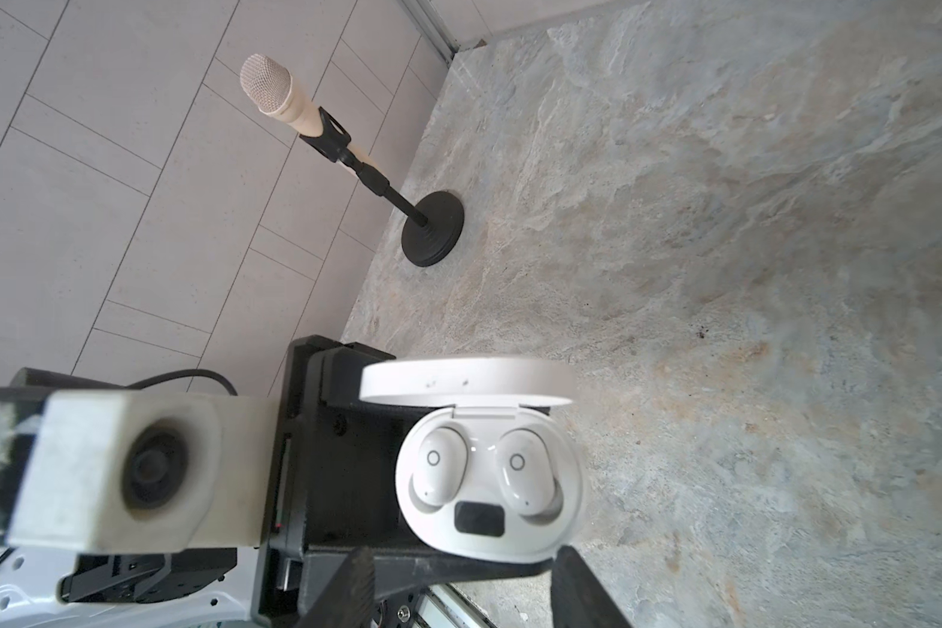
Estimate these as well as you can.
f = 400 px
The true width of the white earbud at column 441, row 460 is 1.4 cm.
